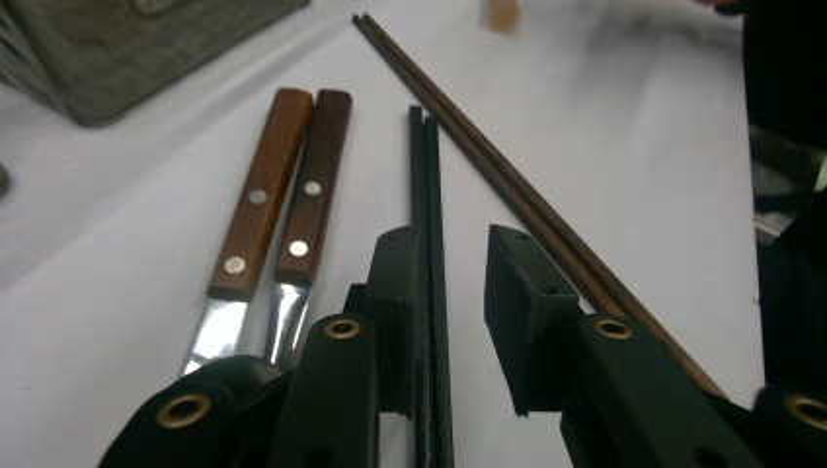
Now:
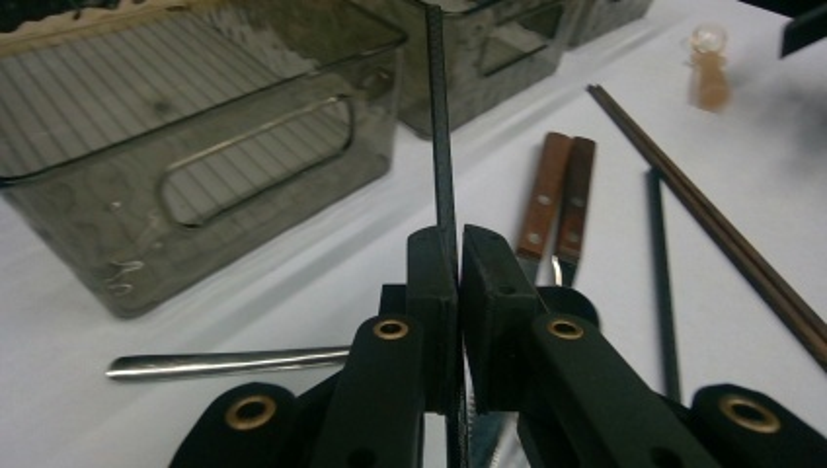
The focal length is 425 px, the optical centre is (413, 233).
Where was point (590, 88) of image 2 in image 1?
[355, 20]
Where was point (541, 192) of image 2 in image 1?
[256, 185]
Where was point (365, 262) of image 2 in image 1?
out of view
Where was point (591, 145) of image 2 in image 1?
[344, 98]
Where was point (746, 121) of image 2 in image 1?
[541, 41]
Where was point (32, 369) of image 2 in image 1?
out of view
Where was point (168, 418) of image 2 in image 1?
out of view
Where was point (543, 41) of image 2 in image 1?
out of view
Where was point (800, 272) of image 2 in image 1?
[601, 221]
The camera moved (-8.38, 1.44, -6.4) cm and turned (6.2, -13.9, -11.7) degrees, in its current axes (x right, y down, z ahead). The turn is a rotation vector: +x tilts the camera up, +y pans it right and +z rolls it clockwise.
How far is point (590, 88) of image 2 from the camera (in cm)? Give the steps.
Match in image 1: (355, 20)
Lens distortion: small
Corrected for the turn = (355, 20) rotated by (-6.2, 13.9, 11.7) degrees = (497, 77)
Shift in x = 497 - 590 = -93 px
Pixels from centre = 497 - 413 = 84 px
Depth = (focal length · move right - pixels from centre · move ahead) / shift = (425 · (-8.38) - 84 · (-6.4)) / (-93) = (-3561.5 - (-537.6)) / (-93) = -3023.9 / (-93) = 32.5 cm
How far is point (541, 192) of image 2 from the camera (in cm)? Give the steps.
Match in image 1: (256, 185)
Lens distortion: small
Corrected for the turn = (256, 185) rotated by (-6.2, 13.9, 11.7) degrees = (373, 214)
Shift in x = 373 - 541 = -168 px
Pixels from centre = 373 - 413 = -40 px
Depth = (focal length · move right - pixels from centre · move ahead) / shift = (425 · (-8.38) - (-40) · (-6.4)) / (-168) = (-3561.5 - 256) / (-168) = -3817.5 / (-168) = 22.7 cm
